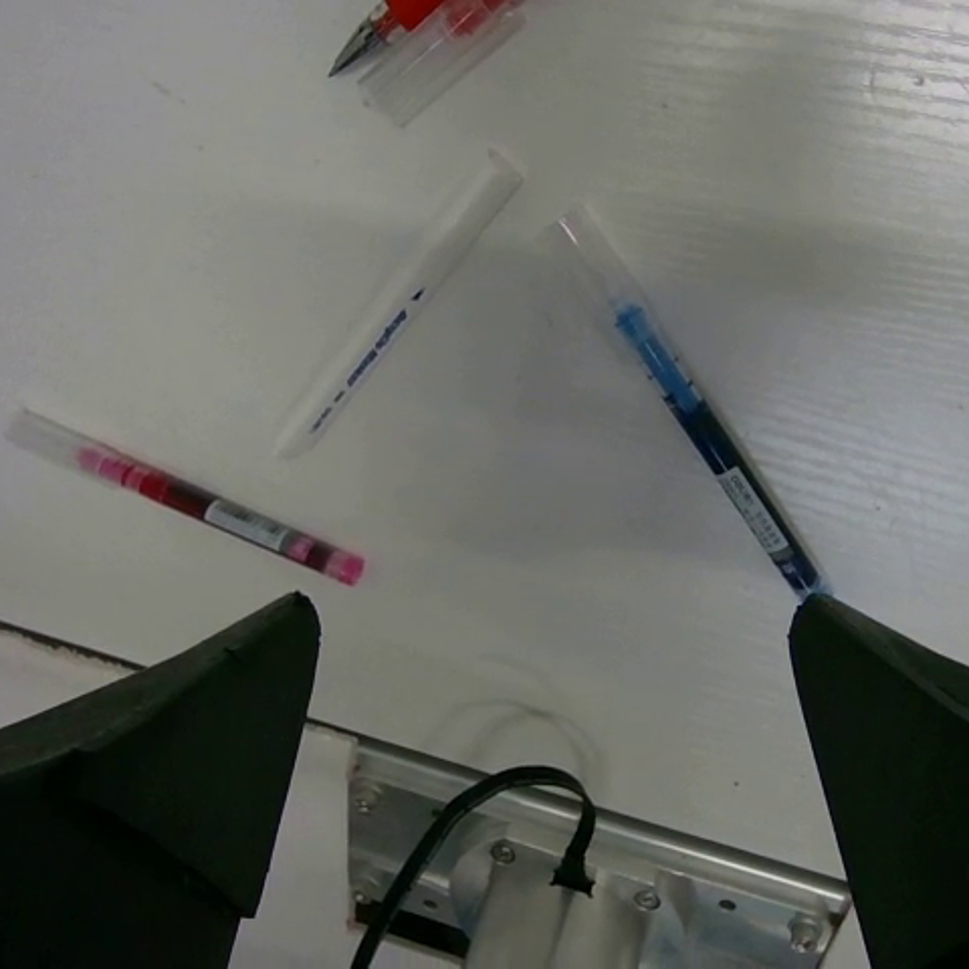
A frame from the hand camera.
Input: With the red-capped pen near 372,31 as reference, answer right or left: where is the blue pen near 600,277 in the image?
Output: Right.
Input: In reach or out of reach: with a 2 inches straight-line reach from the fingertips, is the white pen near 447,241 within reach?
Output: No.
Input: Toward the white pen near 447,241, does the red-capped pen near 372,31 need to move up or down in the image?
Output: Down.
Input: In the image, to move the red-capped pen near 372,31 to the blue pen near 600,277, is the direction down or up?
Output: Down.
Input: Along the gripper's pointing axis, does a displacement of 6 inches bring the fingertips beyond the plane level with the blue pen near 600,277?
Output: Yes.
